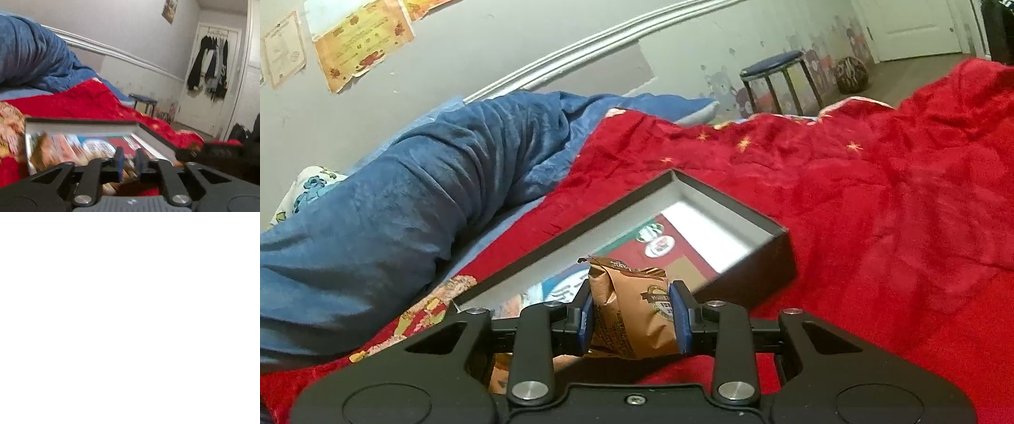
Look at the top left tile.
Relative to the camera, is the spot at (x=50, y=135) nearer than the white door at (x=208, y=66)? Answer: yes
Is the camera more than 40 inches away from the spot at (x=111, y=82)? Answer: yes
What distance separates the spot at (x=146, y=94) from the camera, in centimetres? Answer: 233.1 centimetres from the camera.
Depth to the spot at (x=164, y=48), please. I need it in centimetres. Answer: Roughly 234.4 centimetres.
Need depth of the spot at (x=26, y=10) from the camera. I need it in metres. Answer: About 0.858 metres from the camera.
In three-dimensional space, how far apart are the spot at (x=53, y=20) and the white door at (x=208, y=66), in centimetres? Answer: 278.5 centimetres
